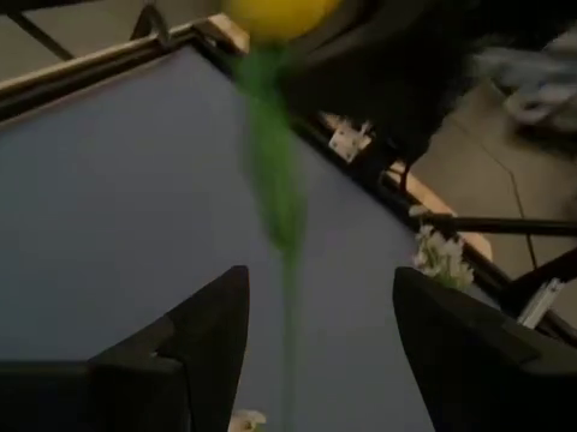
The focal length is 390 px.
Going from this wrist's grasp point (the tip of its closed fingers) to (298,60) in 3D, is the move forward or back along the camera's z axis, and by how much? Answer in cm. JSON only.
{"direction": "forward", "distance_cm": 2.4}

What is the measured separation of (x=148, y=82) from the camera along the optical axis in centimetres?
52.6

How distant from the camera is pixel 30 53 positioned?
5.205 feet

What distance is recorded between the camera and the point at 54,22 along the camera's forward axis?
5.812ft

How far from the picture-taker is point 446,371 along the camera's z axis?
7.9 centimetres

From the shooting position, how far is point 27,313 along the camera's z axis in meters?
0.285

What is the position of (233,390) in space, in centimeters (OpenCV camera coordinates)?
(-1.2, 3.9, 8.7)

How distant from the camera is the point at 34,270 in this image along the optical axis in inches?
12.07

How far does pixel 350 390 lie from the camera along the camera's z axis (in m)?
0.411

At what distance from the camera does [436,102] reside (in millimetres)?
162

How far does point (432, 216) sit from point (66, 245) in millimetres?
572

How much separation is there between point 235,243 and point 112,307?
0.506 ft

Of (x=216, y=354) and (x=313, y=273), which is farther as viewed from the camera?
(x=313, y=273)

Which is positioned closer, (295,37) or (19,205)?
(295,37)

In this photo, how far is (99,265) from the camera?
33.8 cm

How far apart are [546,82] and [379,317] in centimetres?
40.0

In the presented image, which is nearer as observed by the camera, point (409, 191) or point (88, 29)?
point (409, 191)

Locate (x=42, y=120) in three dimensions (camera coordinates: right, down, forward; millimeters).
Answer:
(-250, -97, 395)

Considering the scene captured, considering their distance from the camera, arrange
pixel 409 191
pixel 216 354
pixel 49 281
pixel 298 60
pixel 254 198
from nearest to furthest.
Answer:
pixel 216 354
pixel 298 60
pixel 49 281
pixel 254 198
pixel 409 191

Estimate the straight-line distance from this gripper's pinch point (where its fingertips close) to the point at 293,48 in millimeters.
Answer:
85

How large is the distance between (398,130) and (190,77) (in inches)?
19.32

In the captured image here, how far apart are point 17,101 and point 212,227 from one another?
0.739ft

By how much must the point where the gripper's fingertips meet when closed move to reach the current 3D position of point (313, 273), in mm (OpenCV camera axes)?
(20, 51, 376)

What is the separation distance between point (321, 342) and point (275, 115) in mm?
338

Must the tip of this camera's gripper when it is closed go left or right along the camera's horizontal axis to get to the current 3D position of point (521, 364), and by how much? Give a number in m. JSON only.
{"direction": "right", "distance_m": 0.024}

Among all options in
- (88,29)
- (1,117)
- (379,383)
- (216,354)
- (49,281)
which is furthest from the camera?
(88,29)

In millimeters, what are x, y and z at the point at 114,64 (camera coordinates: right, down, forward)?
(-217, -190, 488)
